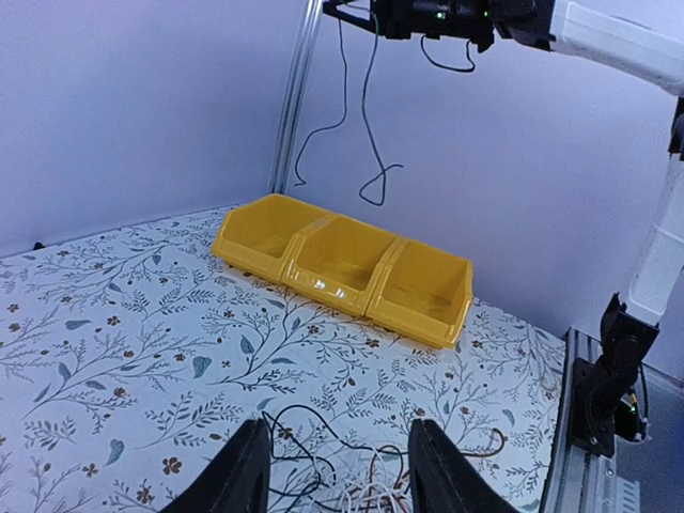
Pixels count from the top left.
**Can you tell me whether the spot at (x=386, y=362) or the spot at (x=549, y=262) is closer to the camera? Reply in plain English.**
Looking at the spot at (x=386, y=362) and the spot at (x=549, y=262), the camera sits closer to the spot at (x=386, y=362).

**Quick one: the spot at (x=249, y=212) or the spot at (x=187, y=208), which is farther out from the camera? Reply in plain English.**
Of the spot at (x=187, y=208) and the spot at (x=249, y=212), the more remote from the camera is the spot at (x=187, y=208).

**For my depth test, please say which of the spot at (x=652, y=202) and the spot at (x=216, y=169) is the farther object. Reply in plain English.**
Of the spot at (x=652, y=202) and the spot at (x=216, y=169), the more remote from the camera is the spot at (x=216, y=169).

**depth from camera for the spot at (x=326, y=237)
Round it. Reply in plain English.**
Along the camera's viewing axis, the spot at (x=326, y=237) is 57 centimeters out.

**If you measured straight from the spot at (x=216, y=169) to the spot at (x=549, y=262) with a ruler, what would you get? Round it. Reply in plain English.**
Straight-line distance, the spot at (x=216, y=169) to the spot at (x=549, y=262): 68 centimeters.

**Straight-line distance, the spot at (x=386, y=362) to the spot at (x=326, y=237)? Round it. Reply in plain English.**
The straight-line distance between the spot at (x=386, y=362) and the spot at (x=326, y=237) is 23 centimeters.

